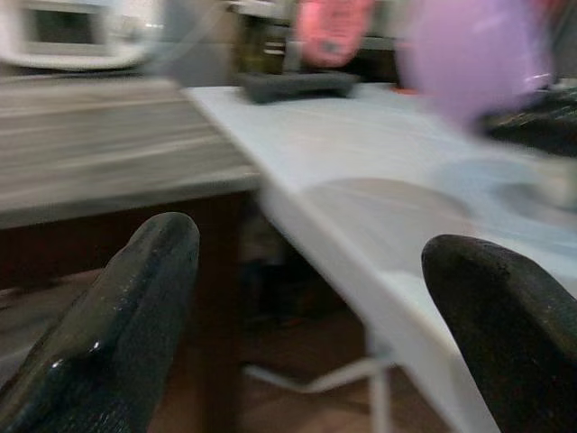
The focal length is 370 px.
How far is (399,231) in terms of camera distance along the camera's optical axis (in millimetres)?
270

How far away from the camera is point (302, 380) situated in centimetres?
96.2

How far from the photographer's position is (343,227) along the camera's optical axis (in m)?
0.269

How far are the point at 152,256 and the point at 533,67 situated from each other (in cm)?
22.7

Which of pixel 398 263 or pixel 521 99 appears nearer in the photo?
pixel 521 99

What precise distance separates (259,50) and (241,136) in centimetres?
43.8

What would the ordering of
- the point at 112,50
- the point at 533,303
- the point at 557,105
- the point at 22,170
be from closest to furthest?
the point at 533,303 → the point at 557,105 → the point at 22,170 → the point at 112,50

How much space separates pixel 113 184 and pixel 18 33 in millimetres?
426

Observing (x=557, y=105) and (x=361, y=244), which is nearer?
(x=557, y=105)

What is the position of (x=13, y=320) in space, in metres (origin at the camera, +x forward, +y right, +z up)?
(0.783, -0.598, -0.224)

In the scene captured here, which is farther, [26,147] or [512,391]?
[26,147]

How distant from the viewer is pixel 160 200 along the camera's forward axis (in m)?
0.297

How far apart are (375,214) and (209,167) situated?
0.507 ft

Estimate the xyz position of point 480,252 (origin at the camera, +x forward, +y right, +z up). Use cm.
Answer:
(8.3, 4.3, -0.8)

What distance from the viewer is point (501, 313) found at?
7.1cm

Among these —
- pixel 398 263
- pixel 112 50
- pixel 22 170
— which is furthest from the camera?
pixel 112 50

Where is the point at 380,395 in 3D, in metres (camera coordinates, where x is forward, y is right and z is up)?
(0.625, 0.154, -0.307)

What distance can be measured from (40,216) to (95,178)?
0.173 feet

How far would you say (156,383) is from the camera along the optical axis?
0.073 m

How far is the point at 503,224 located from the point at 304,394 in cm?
77.0

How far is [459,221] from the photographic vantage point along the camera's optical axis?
287 millimetres

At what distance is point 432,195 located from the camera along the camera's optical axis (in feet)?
1.059

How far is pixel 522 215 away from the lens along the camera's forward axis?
0.302 meters
